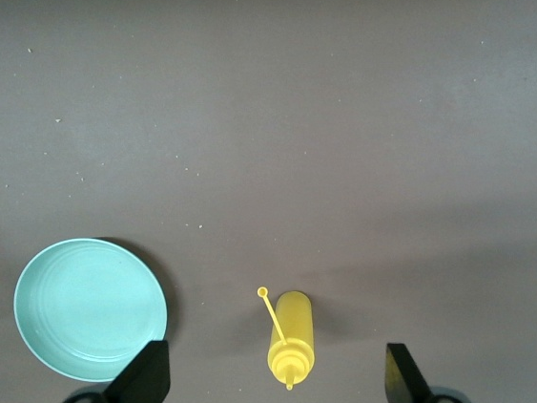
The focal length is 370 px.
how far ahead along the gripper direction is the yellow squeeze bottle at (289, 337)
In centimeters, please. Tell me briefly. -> 20.2 cm more.
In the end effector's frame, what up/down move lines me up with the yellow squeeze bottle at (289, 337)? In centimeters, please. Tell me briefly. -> It's 8.7 cm down.
